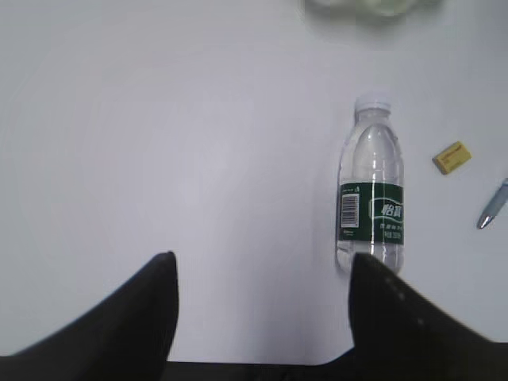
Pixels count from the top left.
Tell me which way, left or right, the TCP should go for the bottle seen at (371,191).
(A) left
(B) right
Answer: (B)
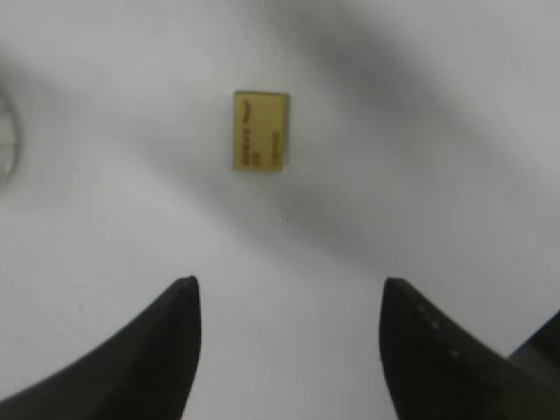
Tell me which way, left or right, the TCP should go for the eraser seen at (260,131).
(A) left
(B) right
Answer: (A)
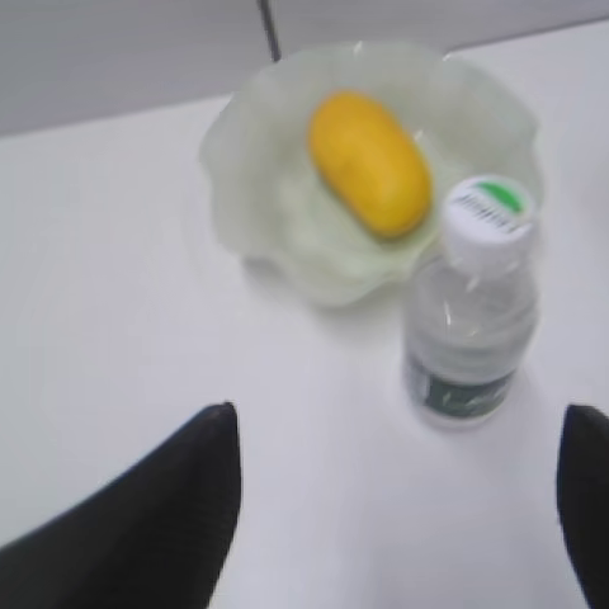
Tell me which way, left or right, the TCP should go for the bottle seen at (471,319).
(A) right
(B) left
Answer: (A)
